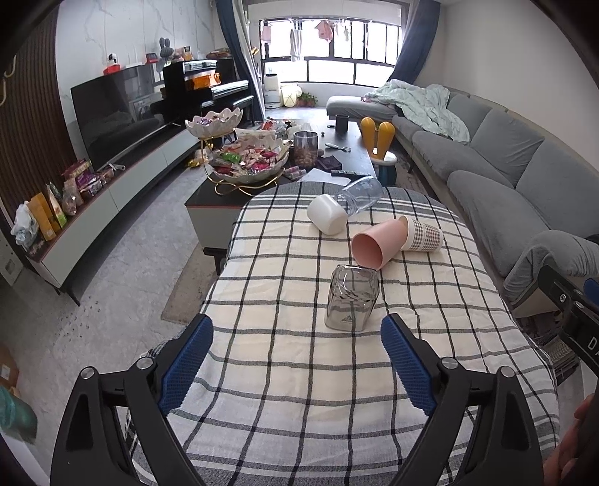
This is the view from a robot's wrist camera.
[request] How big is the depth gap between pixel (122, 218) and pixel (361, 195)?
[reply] Roughly 0.73 metres.
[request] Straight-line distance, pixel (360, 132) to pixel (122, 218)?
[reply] The distance is about 1.66 metres.
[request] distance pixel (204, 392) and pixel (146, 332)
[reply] About 0.78 metres, straight-line.
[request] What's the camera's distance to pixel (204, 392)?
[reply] Roughly 0.25 metres.
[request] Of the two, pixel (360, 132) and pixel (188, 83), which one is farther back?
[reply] Pixel (188, 83) lies farther out.
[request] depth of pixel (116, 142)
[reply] The depth is 1.22 metres.
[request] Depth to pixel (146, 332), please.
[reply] Looks like 0.80 metres.
